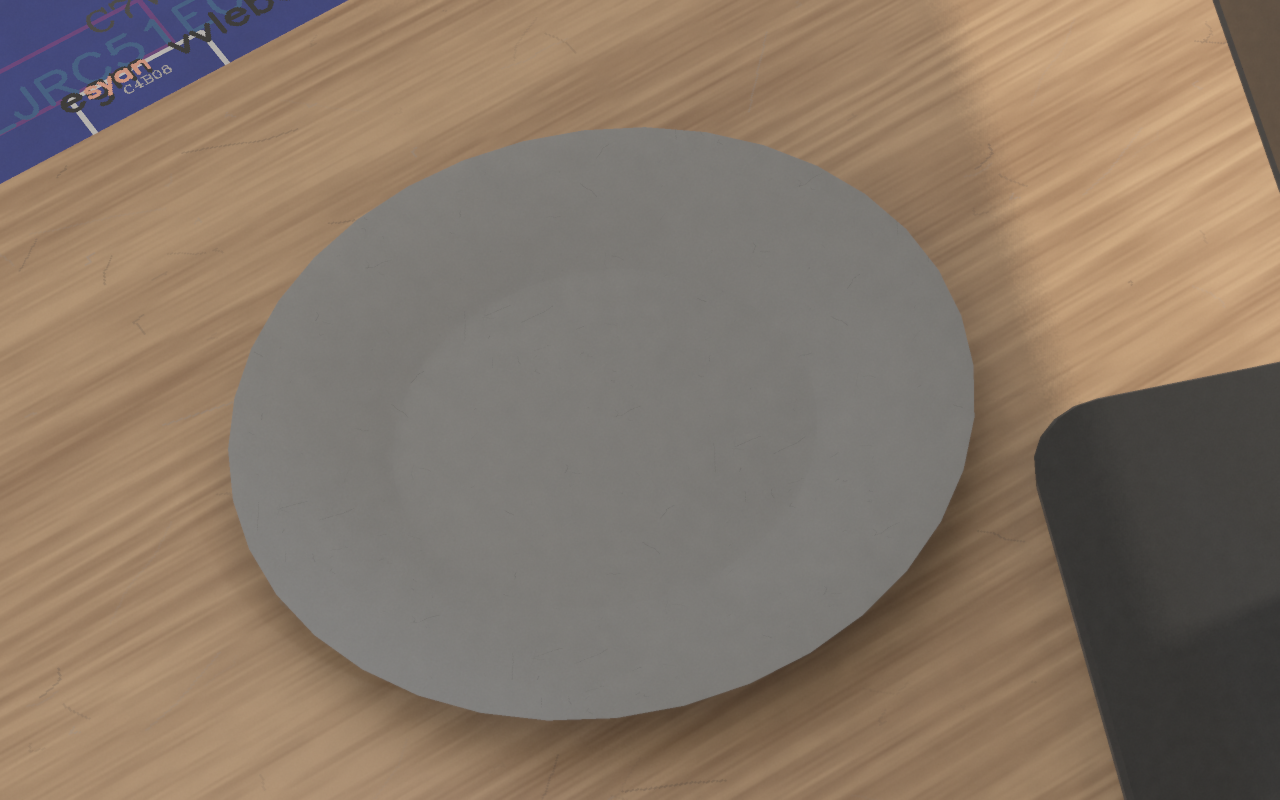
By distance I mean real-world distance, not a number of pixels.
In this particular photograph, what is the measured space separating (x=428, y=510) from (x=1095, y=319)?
224 millimetres

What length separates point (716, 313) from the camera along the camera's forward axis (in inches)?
54.15

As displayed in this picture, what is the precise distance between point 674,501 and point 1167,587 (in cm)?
16.0

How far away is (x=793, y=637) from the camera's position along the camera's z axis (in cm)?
127.7

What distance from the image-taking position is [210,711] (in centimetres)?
130.5

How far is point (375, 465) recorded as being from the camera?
1350 mm

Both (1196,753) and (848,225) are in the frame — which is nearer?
(1196,753)

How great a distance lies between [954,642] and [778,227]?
0.559 ft

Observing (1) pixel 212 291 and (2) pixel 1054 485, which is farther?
(1) pixel 212 291

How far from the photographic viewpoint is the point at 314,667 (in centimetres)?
131.1

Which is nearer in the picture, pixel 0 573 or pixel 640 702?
pixel 640 702

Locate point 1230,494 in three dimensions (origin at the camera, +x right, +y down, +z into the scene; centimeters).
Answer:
(18.2, 2.9, 129.8)

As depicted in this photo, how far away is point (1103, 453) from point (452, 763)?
22.5 centimetres

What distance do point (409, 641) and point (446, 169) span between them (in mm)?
191

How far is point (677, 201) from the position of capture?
4.585 feet

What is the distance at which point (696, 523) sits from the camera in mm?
1323

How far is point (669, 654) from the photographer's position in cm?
128.3

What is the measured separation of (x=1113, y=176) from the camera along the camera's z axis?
55.01 inches

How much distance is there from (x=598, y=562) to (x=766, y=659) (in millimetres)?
74

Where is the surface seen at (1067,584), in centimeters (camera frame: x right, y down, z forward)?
(13.1, 5.6, 128.7)

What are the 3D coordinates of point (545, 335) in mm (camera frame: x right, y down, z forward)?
(-31, -21, 1378)
